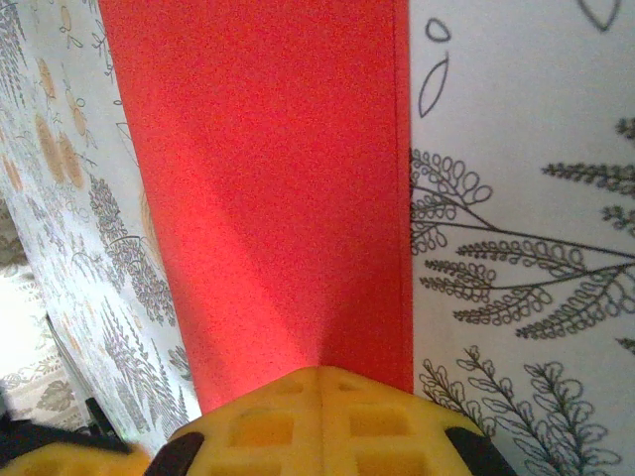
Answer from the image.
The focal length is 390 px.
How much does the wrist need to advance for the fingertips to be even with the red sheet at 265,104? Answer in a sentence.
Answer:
The red sheet at 265,104 lies ahead of the gripper tips, along the gripper axis, by 10 mm.
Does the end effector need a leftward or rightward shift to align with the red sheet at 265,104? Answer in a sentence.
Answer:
Relative to the end effector, the red sheet at 265,104 falls on the left.
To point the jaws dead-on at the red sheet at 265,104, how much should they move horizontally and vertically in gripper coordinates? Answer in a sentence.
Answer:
In the gripper's own frame, pointing the fingers straight at the red sheet at 265,104 calls for a shift of 12 mm left and 63 mm up.
